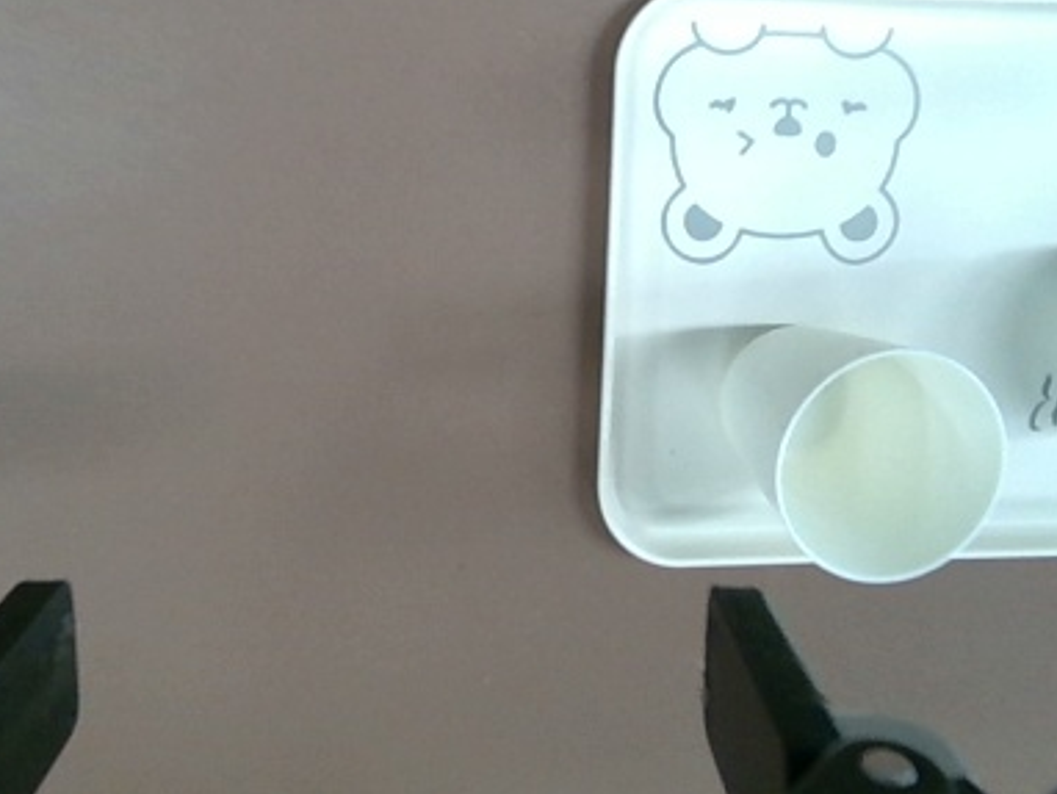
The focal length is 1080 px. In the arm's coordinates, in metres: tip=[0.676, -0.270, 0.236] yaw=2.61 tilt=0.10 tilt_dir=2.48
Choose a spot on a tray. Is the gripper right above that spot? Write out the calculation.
Tray: pixel (1030, 120)
Going straight down, the gripper lands at: (368, 342)
Gap right in the picture ~ 0.258 m
Gap up in the picture ~ 0.079 m
Picture right, in the arm's axes = (cos(yaw), sin(yaw)) = (cos(2.61), sin(2.61)) = (-0.862, 0.507)
Picture up, in the arm's axes = (-sin(yaw), cos(yaw)) = (-0.507, -0.862)
Move = gap right * picture right + gap up * picture up = 0.258 * (-0.862, 0.507) + 0.079 * (-0.507, -0.862) = (-0.262, 0.063) m
Goal = tip + move = (0.676, -0.270) + (-0.262, 0.063) = (0.414, -0.207) m
Distance to move = sqrt((-0.262)**2 + 0.063**2) = 0.269 m
Lined up (within 0.02 m)? 0.269 >= 0.02, so no
